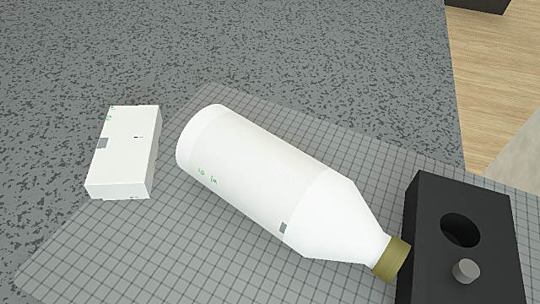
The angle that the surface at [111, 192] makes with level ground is 90°.
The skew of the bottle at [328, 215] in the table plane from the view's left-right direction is 37°.
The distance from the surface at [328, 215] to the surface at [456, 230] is 12 centimeters.
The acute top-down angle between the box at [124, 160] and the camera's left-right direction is 85°.
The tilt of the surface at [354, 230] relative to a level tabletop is 37°.
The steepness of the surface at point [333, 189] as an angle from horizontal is 2°.
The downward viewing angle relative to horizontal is 48°.
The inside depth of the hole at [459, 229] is 3 centimeters.
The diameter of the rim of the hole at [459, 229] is 3 centimeters.
